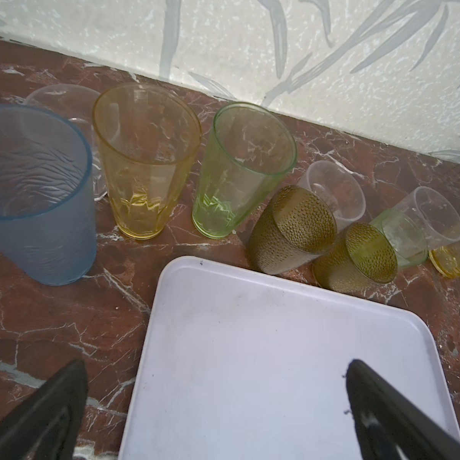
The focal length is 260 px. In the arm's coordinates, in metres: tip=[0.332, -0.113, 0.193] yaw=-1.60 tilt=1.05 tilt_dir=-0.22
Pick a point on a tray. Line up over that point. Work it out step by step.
Tray: at (254, 340)
Spot straight below the gripper: (156, 388)
Gap right in the image ≈ 0.104 m
Gap up in the image ≈ 0.044 m
Image right, in the arm's axes = (cos(yaw), sin(yaw)) = (cos(-1.60), sin(-1.60)) = (-0.029, -1.000)
Image up, in the arm's axes = (-sin(yaw), cos(yaw)) = (1.000, -0.029)
Move = gap right * image right + gap up * image up = 0.104 * (-0.029, -1.000) + 0.044 * (1.000, -0.029) = (0.041, -0.105) m
New position = tip + move = (0.332, -0.113) + (0.041, -0.105) = (0.373, -0.218) m
Distance to move = sqrt(0.041^2 + (-0.105)^2) = 0.113 m
Lined up already (within 0.02 m)? 0.113 >= 0.02, so no
